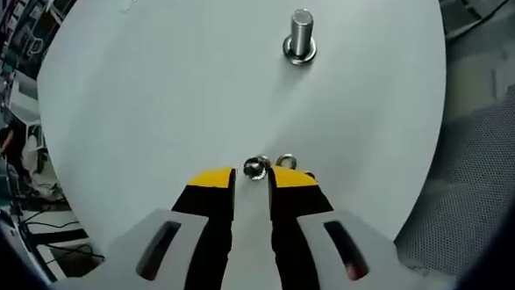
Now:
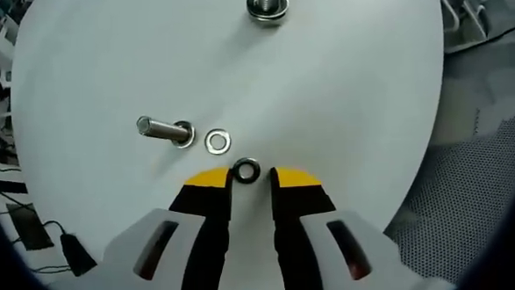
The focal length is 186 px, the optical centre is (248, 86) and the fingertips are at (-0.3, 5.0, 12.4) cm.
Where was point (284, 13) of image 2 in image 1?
[314, 54]
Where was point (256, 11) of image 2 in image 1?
[291, 56]
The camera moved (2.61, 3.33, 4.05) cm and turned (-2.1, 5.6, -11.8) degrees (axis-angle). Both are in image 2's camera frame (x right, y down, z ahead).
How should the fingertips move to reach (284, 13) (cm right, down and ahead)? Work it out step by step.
In image 1: (314, 54)
Lens distortion: small
Without the rotation = (314, 54) rotated by (2.1, -5.6, 11.8) degrees = (300, 60)
Parallax in y = 60 − 13 = 47 px
Pixels from centre = 60 − 86 = -26 px
Depth = (focal length × move down − pixels from centre × move ahead) ÷ parallax = (186 × 3.33 − (-26) × 4.05) ÷ 47 = (619.38 − (-105.3)) ÷ 47 = 724.68 ÷ 47 = 15.4 cm
Right of the camera ≈ 3.2 cm
Down from the camera ≈ -6.5 cm
From the fingertips = (right, down, depth) − fingertips = (3.2, -6.5, 15.4) − (-0.3, 5.0, 12.4) = (3.5, -11.5, 3.0) cm
If I closed now, would that point be between the fingertips? no
